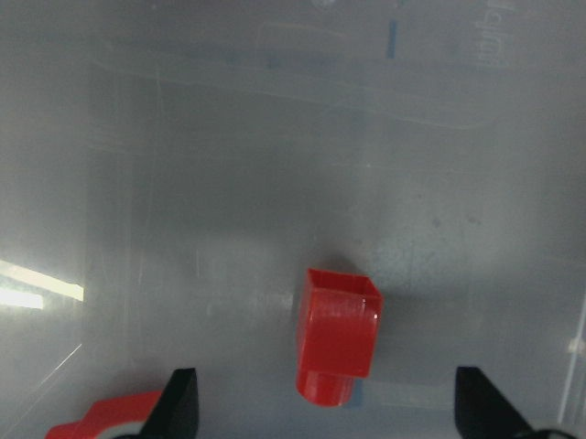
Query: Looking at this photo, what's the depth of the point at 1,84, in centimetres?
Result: roughly 19 centimetres
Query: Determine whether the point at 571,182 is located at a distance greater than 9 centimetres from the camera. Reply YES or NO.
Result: YES
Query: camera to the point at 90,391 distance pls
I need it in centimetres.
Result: roughly 22 centimetres
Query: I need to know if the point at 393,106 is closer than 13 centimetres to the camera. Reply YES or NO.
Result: NO
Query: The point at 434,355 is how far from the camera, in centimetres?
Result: roughly 23 centimetres
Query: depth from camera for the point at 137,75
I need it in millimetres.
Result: roughly 194 millimetres
